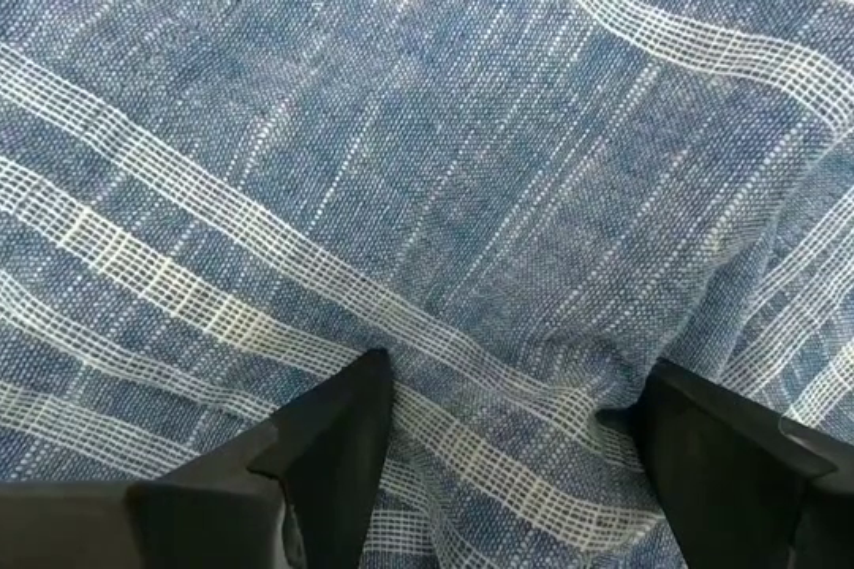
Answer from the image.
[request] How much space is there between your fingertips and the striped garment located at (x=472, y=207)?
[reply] Distance is 0.037 m.
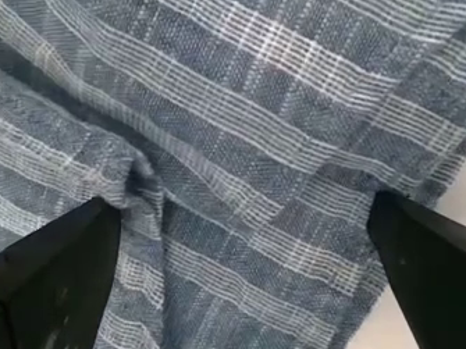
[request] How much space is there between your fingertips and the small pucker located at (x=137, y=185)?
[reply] Distance is 0.028 m.
